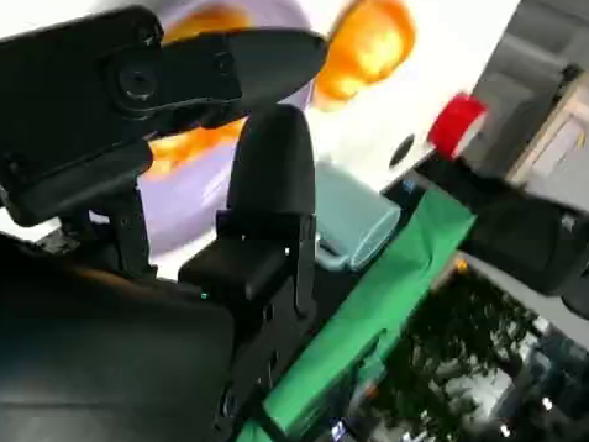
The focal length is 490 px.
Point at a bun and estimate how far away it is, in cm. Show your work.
Location: (371, 38)
Opposite edges: (315, 103), (404, 2)
Size in pixels = √((404 - 315)² + (103 - 2)²) = 135 px
Actual size ≈ 10.2 cm
Distance = focal length × actual size / size in pixels = 490 × 10.2 / 135 = 37.0 cm
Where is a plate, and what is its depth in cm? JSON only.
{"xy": [184, 193], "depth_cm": 35.3}
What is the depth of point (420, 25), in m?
0.487
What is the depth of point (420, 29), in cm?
49.3
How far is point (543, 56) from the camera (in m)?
1.869
